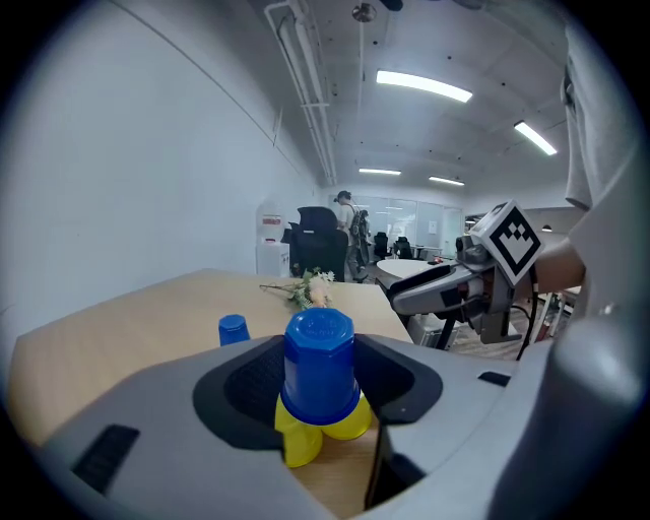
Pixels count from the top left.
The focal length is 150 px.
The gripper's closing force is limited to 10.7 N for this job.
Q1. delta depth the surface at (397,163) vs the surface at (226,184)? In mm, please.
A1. 3175mm

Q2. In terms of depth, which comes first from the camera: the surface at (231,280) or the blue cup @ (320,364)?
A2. The blue cup @ (320,364)

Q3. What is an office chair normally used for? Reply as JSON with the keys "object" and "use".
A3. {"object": "office chair", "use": "sitting on, usually at a desk or table"}

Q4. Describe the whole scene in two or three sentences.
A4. A gripper is at a light wooden table in a white-walled office, with blue and yellow cups in front of it and a small bunch of flowers lying further back. Another gripper device is held up on the right. Behind the table are a black office chair, people standing and a round white table under bright ceiling lights.

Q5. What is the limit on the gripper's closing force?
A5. 10.7 N

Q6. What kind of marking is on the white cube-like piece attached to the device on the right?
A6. A black-and-white square marker pattern

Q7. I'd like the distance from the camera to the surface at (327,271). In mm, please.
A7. 1127mm

